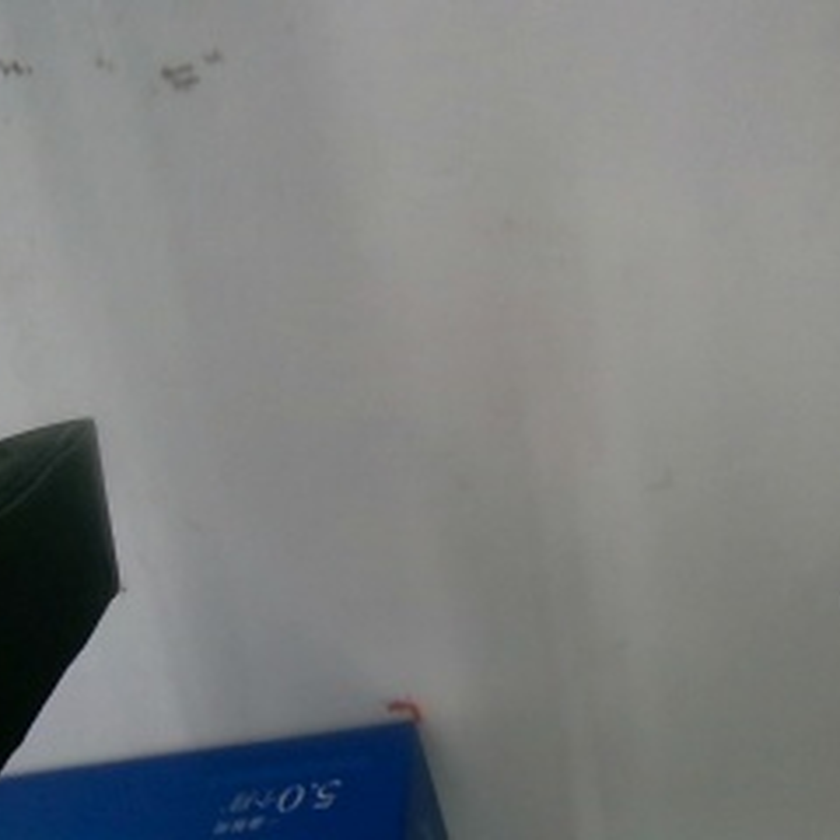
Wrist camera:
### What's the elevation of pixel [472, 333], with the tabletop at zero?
0 millimeters

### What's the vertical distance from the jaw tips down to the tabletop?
96 millimeters

